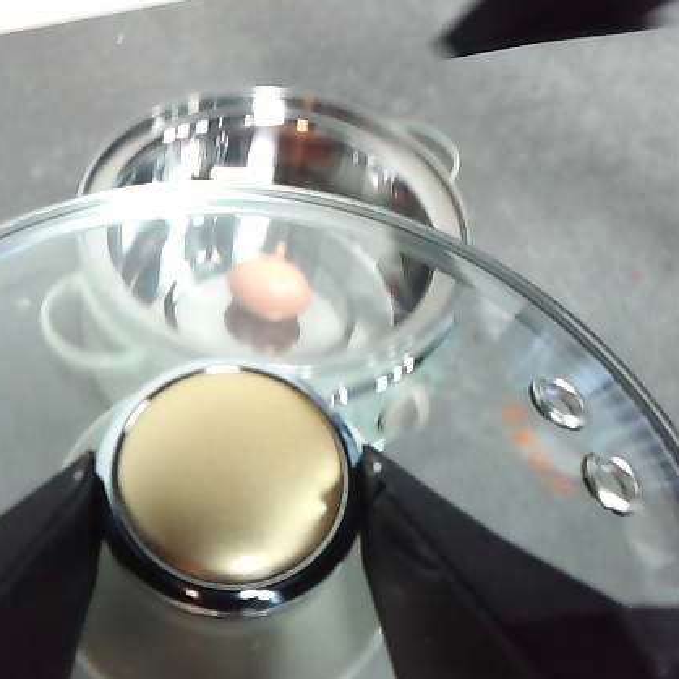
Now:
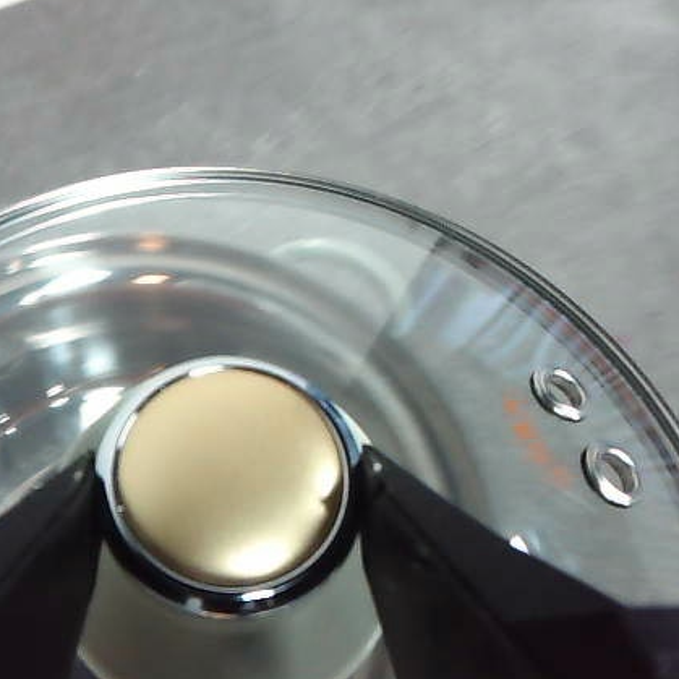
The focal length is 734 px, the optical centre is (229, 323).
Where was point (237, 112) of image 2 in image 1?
[390, 81]
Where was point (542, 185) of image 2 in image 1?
[614, 168]
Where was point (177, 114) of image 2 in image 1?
[345, 75]
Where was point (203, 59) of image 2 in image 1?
[374, 43]
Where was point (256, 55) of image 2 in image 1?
[415, 46]
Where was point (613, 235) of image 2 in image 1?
[661, 210]
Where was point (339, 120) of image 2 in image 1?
[466, 98]
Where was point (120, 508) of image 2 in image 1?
moved
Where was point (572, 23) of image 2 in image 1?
out of view
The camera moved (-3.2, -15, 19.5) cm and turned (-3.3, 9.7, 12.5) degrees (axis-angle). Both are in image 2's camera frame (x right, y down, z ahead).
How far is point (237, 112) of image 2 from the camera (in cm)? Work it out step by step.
Match in image 1: (390, 81)
Lens distortion: small
Without the rotation = (390, 81) rotated by (3.3, -9.7, -12.5) degrees = (206, 22)
Parallax in y = 22 - 112 = -90 px
Pixels from centre = 22 - 323 = -301 px
Depth = (focal length · move down - pixels from centre · move ahead) / parallax = (734 · (-15) - (-301) · 19.5) / (-90) = (-11010 - (-5869.5)) / (-90) = -5140.5 / (-90) = 57.1 cm
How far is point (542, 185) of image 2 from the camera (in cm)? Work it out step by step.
Match in image 1: (614, 168)
Lens distortion: small
Without the rotation = (614, 168) rotated by (3.3, -9.7, -12.5) degrees = (429, 72)
Parallax in x = 429 - 542 = -113 px
Pixels from centre = 429 - 229 = 200 px
Depth = (focal length · move right - pixels from centre · move ahead) / parallax = (734 · (-3.2) - 200 · 19.5) / (-113) = (-2348.8 - 3900) / (-113) = -6248.8 / (-113) = 55.3 cm
